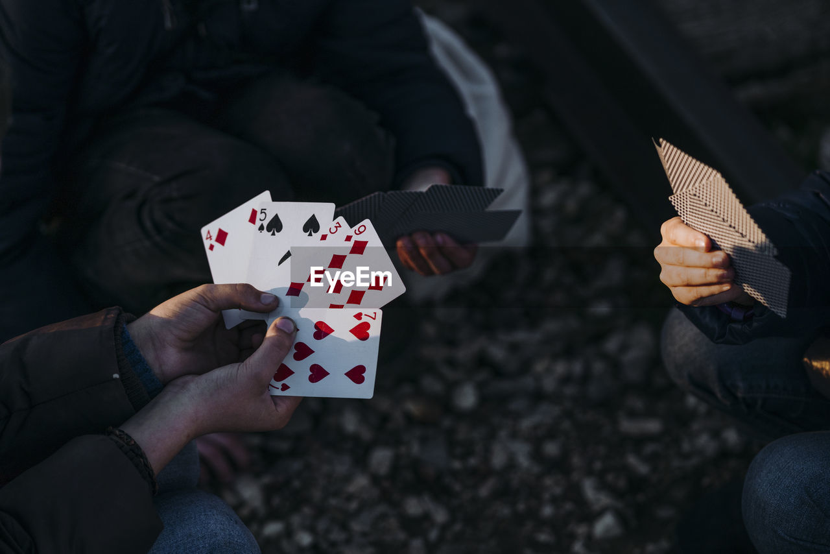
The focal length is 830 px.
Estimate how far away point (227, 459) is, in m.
0.83
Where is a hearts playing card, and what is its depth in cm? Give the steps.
Pixel: (331, 355)
Opposite edges: (272, 394), (382, 318)
Size in pixels = sqrt((382 - 272)^2 + (394 - 318)^2) = 134 px
Actual size ≈ 9.6 cm
Depth = focal length * actual size / size in pixels = 830 * 9.6 / 134 = 59.5 cm
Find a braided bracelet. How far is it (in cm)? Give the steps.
Pixel: (133, 456)
Opposite edges: (112, 427), (157, 491)
Size in pixels = sqrt((157 - 112)^2 + (491 - 427)^2) = 78 px
Actual size ≈ 5.1 cm
Depth = focal length * actual size / size in pixels = 830 * 5.1 / 78 = 54.3 cm
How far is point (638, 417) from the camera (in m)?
0.89
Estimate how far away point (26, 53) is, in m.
0.65
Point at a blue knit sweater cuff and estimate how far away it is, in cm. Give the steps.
Pixel: (139, 364)
Opposite edges: (123, 327), (156, 394)
Size in pixels = sqrt((156 - 123)^2 + (394 - 327)^2) = 75 px
Actual size ≈ 5.2 cm
Depth = focal length * actual size / size in pixels = 830 * 5.2 / 75 = 57.5 cm
